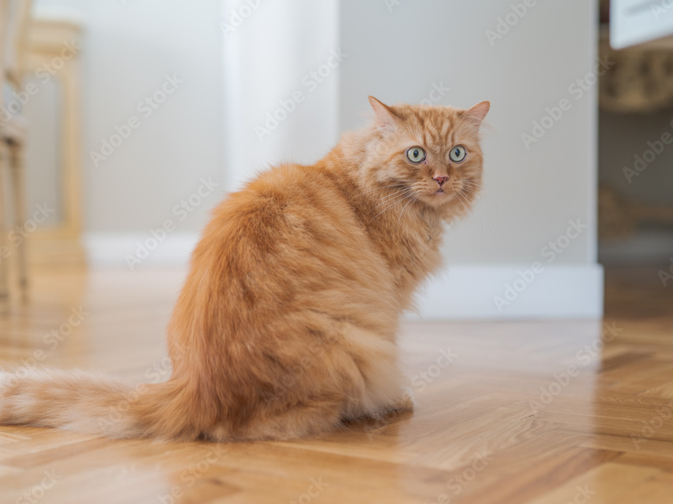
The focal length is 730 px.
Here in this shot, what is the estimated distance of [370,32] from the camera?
7.27 feet

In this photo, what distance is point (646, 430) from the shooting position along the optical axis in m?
1.12

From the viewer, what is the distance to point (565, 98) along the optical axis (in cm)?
231

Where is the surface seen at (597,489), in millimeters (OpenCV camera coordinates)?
(319, 289, 880)

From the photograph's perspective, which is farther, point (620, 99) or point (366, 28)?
point (620, 99)

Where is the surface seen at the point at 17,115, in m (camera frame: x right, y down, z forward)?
(-1.20, -0.51, 2.76)

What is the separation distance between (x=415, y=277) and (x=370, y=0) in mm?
1235

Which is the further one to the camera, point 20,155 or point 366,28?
point 20,155

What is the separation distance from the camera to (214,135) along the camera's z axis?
433 centimetres

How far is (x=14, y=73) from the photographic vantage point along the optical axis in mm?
2797

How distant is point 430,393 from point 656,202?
10.7 ft

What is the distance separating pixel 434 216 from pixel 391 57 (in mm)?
1076

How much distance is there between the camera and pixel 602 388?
1402 mm

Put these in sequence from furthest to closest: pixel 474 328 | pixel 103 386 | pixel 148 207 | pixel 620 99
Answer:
1. pixel 148 207
2. pixel 620 99
3. pixel 474 328
4. pixel 103 386

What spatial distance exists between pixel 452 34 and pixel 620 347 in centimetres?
108

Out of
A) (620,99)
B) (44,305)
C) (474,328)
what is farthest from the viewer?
(620,99)

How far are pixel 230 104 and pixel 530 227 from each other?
2123 millimetres

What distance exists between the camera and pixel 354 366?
3.46 ft

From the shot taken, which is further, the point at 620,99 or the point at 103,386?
the point at 620,99

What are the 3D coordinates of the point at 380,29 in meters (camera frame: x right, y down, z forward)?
(0.13, -0.68, 2.22)

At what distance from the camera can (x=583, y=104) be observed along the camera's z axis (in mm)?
2311

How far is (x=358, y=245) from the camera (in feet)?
3.87

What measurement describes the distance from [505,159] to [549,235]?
282 millimetres
